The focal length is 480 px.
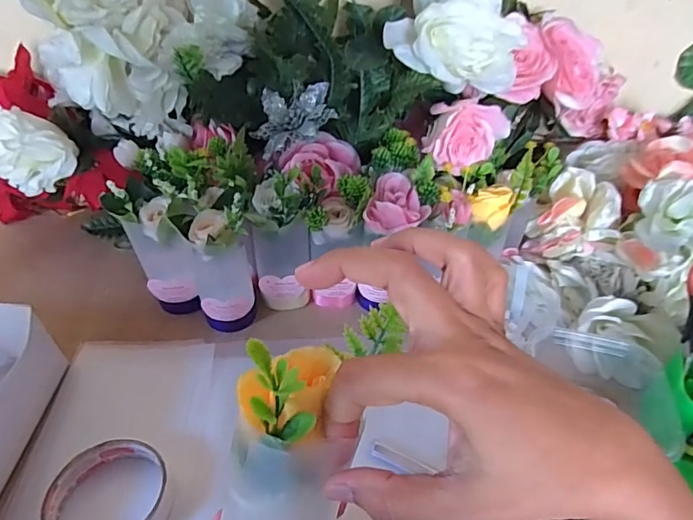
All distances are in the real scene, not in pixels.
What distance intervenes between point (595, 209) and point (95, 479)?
0.528 m

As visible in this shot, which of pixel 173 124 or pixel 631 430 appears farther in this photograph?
pixel 173 124

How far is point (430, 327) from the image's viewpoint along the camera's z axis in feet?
0.624

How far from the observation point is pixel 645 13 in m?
0.525

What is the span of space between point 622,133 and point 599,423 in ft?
1.382

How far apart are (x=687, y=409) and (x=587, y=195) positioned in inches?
9.24

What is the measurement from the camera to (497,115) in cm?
44.4

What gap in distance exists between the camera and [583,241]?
0.498m

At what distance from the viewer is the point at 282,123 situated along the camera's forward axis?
496mm

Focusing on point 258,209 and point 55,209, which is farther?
point 55,209

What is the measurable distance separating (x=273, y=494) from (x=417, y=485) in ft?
0.194

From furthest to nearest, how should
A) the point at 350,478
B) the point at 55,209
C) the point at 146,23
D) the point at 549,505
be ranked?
1. the point at 55,209
2. the point at 146,23
3. the point at 350,478
4. the point at 549,505

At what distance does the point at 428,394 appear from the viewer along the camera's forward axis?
17.3 centimetres

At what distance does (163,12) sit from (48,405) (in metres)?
0.360

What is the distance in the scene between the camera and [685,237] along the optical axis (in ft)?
1.398

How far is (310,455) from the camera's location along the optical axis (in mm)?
194

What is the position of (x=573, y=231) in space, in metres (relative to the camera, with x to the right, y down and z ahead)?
(0.242, -0.030, 0.502)

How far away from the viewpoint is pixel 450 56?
38.5 cm

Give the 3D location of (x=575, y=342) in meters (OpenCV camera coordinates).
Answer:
(0.228, 0.082, 0.465)

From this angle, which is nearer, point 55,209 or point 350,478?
point 350,478

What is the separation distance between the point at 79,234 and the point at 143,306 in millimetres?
160

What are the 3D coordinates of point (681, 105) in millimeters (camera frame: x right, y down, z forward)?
(419, -193, 583)

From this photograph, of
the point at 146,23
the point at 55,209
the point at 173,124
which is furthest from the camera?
the point at 55,209
